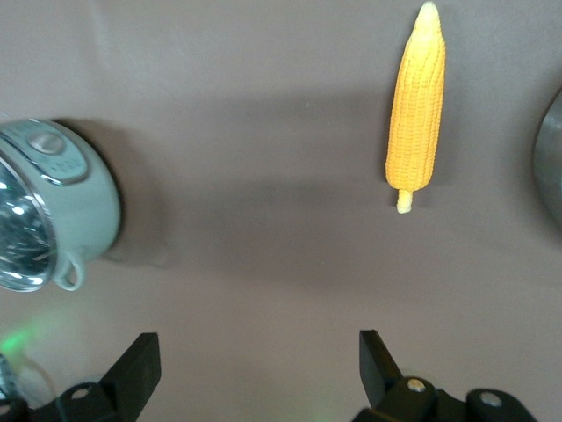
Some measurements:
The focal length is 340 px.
1. Work out how far the pot seen at (44, 207) is from the camera's viewpoint.
0.43 m
2. Please report the distance between the lens and the corn seen at (417, 105).
0.33 m
3. How much distance separates the camera from point (321, 60)?
0.38 m
4. Please report the distance between the lens and point (115, 321).
0.70 m
5. In this picture, how far from the camera is point (82, 29)?
0.47 m
